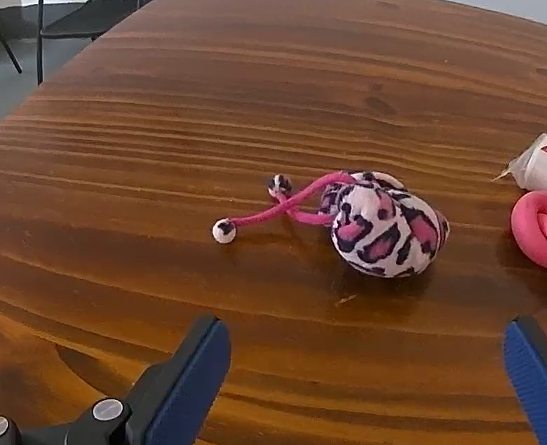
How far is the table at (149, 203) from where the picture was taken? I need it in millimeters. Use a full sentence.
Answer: The table at (149, 203) appears at a camera distance of 240 mm.
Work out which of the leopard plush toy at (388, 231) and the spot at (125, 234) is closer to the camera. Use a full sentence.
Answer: Of the leopard plush toy at (388, 231) and the spot at (125, 234), the one in front from the camera's view is the leopard plush toy at (388, 231).
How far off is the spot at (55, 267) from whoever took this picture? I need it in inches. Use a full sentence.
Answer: Measured from the camera, the spot at (55, 267) is 8.2 in away.
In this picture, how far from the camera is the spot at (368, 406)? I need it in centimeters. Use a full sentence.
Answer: The spot at (368, 406) is at a depth of 15.6 cm.
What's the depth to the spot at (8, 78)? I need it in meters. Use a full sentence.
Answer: Seen from the camera, the spot at (8, 78) lies at a depth of 1.935 m.
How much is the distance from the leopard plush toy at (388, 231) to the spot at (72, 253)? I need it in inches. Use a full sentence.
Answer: The actual distance between the leopard plush toy at (388, 231) and the spot at (72, 253) is close to 6.4 in.
